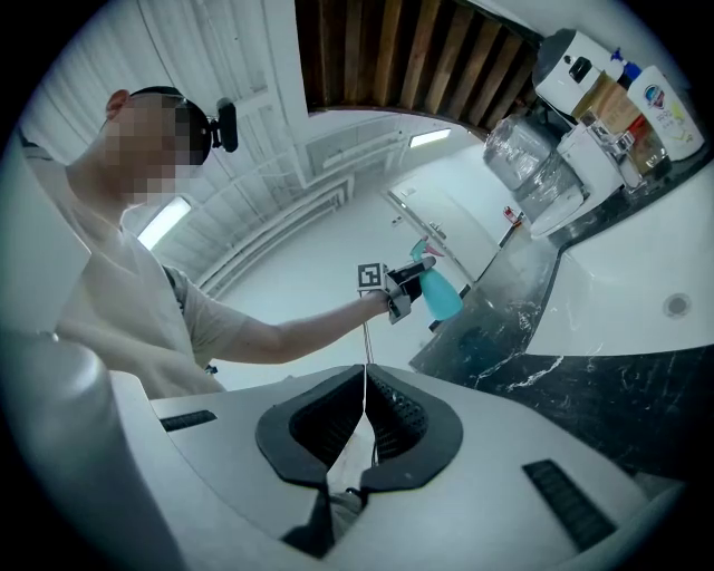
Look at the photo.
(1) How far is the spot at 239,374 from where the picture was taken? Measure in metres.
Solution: I'd estimate 1.86 meters.
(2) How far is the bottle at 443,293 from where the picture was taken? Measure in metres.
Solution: I'd estimate 0.39 meters.
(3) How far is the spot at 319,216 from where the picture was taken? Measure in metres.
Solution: I'd estimate 2.38 meters.
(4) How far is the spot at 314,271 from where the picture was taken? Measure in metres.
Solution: I'd estimate 2.20 meters.
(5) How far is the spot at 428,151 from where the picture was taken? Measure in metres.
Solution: I'd estimate 2.90 meters.
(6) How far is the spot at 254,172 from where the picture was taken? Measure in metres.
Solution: I'd estimate 1.45 meters.
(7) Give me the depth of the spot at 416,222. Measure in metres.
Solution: 2.45 meters from the camera.
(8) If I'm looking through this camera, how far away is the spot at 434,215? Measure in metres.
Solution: Estimated at 2.47 meters.
